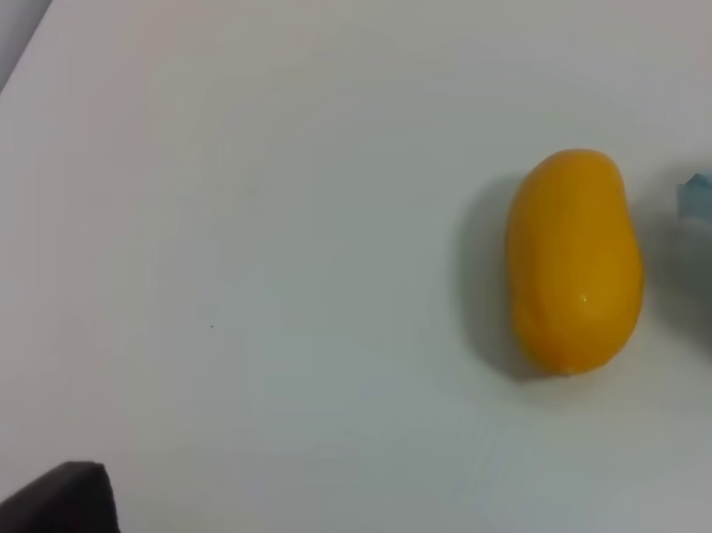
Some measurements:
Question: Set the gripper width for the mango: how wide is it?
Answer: 0.048 meters.

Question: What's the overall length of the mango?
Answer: 0.083 meters.

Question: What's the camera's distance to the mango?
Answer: 0.295 meters.

